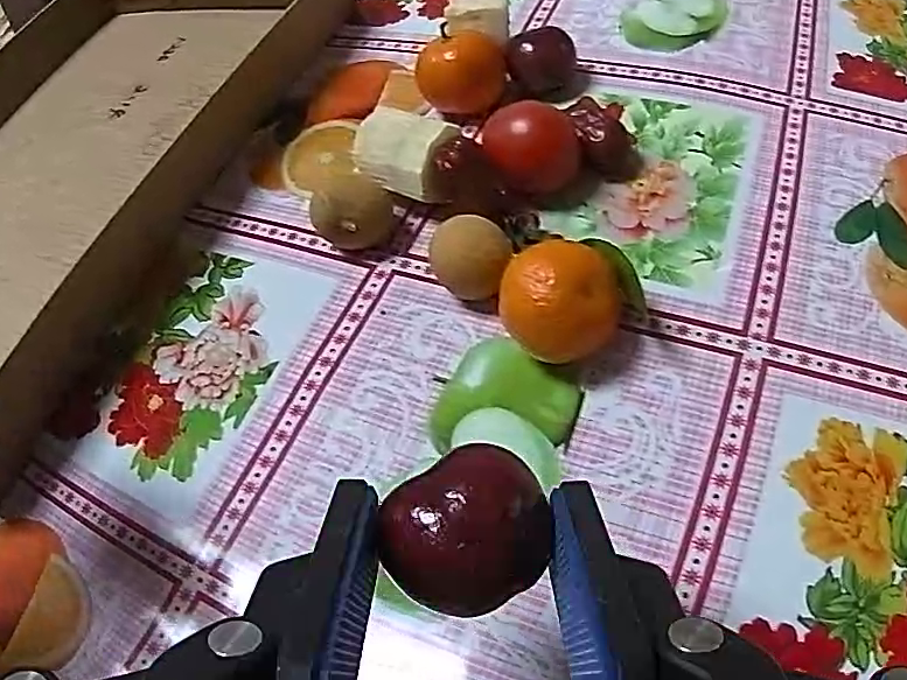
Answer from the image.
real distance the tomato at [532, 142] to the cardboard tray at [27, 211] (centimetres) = 24.2
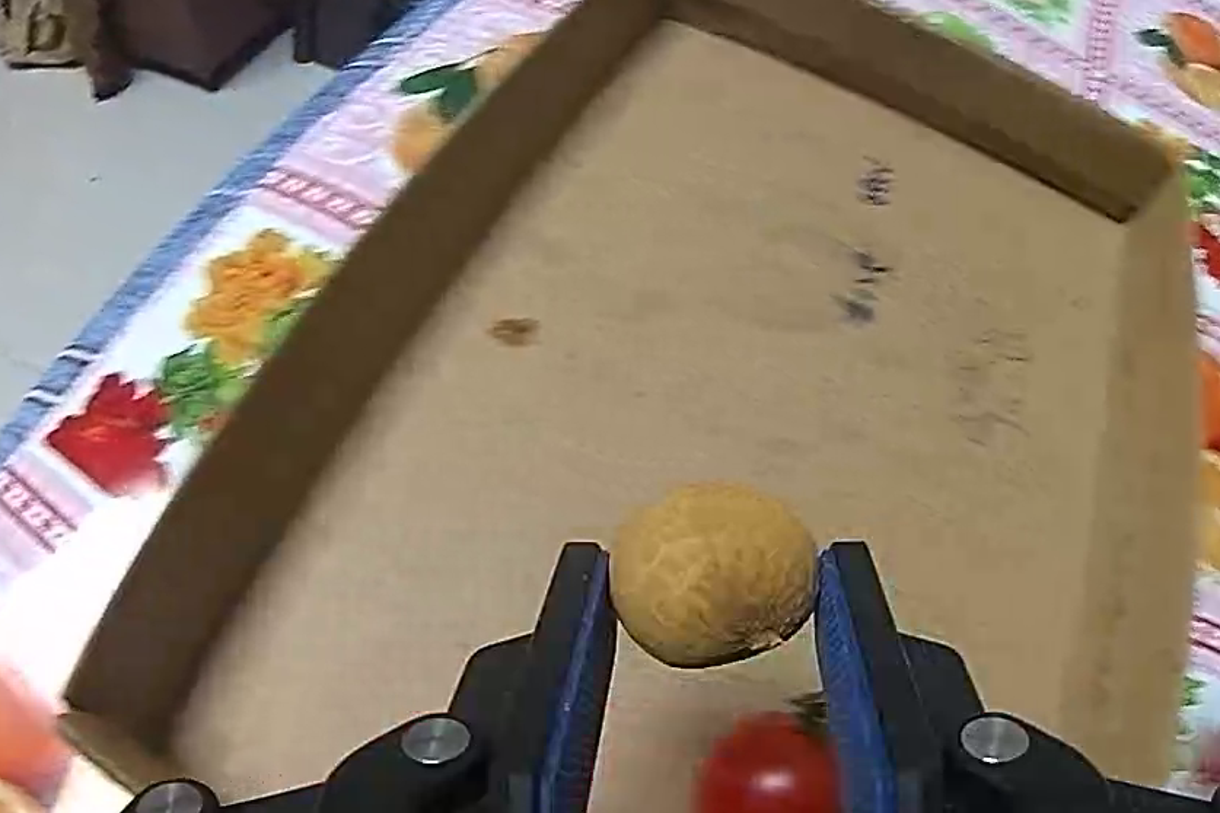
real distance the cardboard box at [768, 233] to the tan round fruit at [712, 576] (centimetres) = 17.2
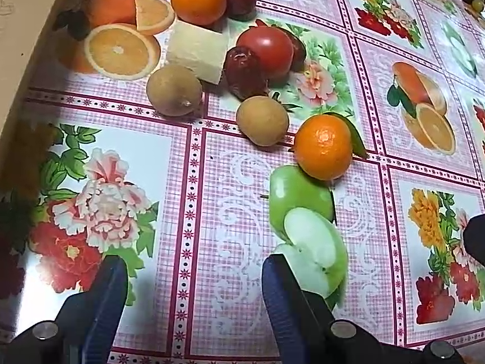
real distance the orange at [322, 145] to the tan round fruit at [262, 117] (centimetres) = 3.4
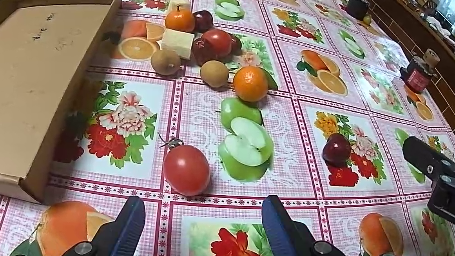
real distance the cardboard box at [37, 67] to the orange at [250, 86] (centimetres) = 22.0
